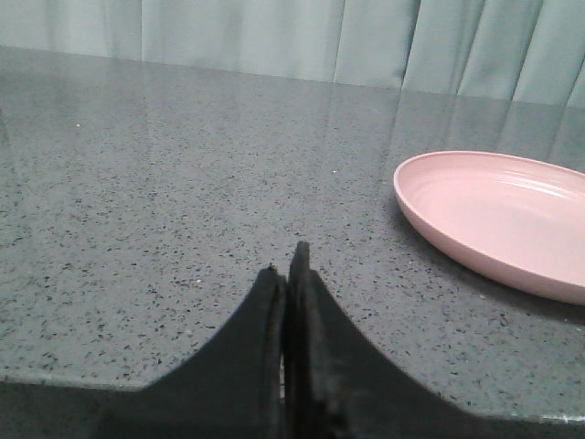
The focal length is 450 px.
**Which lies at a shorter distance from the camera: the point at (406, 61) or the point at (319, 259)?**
Pretty sure it's the point at (319, 259).

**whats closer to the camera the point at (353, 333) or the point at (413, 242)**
The point at (353, 333) sits closer.

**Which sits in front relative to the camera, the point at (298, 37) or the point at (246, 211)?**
I'd say the point at (246, 211).

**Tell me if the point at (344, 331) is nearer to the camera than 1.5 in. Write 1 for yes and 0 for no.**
0

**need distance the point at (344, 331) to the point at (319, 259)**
My estimate is 8 in.

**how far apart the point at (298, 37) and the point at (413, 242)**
They're about 20 in apart.

